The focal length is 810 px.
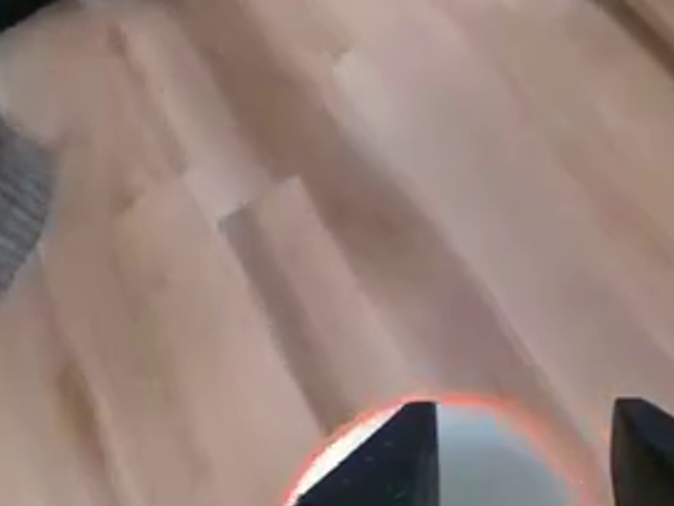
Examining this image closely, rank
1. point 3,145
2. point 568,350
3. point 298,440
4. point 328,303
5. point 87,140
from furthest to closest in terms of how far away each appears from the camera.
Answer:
point 87,140 > point 3,145 > point 328,303 > point 298,440 > point 568,350

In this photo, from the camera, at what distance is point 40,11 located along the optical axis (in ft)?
1.743

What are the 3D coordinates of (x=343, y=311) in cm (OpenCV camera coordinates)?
(0.4, 2.6, 35.4)

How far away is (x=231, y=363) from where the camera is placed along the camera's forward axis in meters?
0.362

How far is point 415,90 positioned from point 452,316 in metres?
0.124

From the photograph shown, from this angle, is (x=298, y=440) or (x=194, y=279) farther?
(x=194, y=279)

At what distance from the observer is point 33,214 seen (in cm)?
43.7

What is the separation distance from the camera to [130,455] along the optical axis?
35.9 cm

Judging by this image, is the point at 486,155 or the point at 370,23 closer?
the point at 486,155

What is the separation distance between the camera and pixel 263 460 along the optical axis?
335mm

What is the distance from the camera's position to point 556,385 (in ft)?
0.994

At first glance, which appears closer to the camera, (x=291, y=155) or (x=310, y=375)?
(x=310, y=375)

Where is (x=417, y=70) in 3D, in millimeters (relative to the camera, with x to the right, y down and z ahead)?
(41, -90, 403)

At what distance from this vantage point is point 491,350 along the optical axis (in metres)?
0.319

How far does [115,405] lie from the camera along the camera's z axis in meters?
0.374

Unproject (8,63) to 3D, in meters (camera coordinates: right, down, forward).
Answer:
(-0.192, -0.112, 0.517)

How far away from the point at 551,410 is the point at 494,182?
0.109 metres

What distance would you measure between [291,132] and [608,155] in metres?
0.158

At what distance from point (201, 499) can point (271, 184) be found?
151mm

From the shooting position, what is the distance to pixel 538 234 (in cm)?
33.6

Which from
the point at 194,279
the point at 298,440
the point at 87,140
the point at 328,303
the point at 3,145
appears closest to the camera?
the point at 298,440

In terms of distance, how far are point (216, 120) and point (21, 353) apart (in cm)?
14.9

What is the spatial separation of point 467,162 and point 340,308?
0.289 ft
